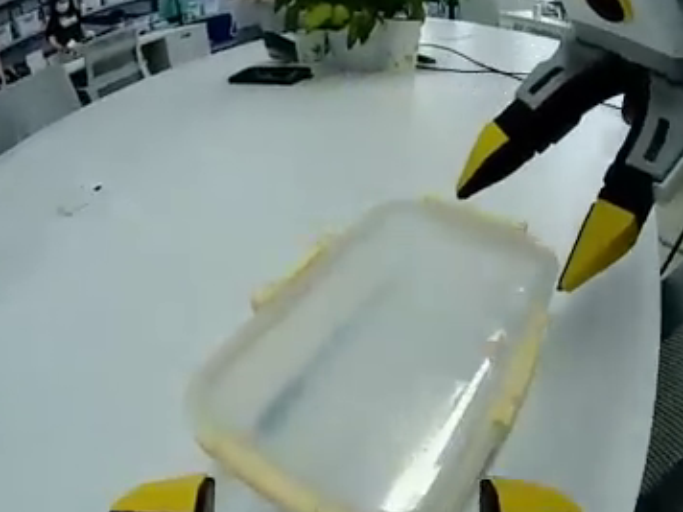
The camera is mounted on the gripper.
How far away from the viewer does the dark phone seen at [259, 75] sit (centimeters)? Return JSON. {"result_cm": 76.3}
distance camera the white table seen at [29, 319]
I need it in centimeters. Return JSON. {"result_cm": 27.0}
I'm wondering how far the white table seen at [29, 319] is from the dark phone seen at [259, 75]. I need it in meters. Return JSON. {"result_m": 0.655}
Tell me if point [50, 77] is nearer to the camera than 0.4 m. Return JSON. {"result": false}
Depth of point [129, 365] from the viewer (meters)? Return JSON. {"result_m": 0.232}
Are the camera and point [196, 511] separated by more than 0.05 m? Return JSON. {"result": true}
